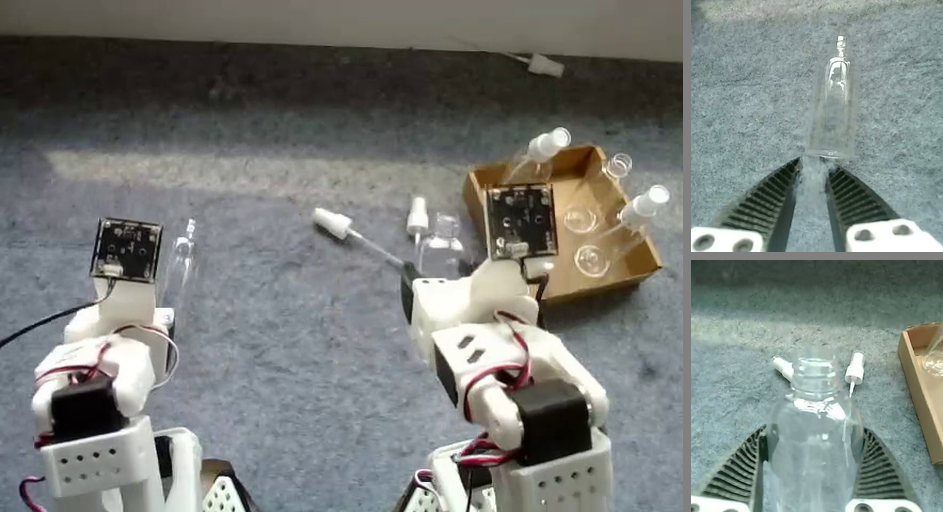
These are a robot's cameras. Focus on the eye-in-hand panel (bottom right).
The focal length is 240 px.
Between the spot at (x=700, y=367) and the spot at (x=816, y=451), the one closer to the camera is the spot at (x=816, y=451).
The distance from the camera to the spot at (x=930, y=306) is 349mm.
The spot at (x=930, y=306) lies at a distance from the spot at (x=841, y=502) of about 323mm.
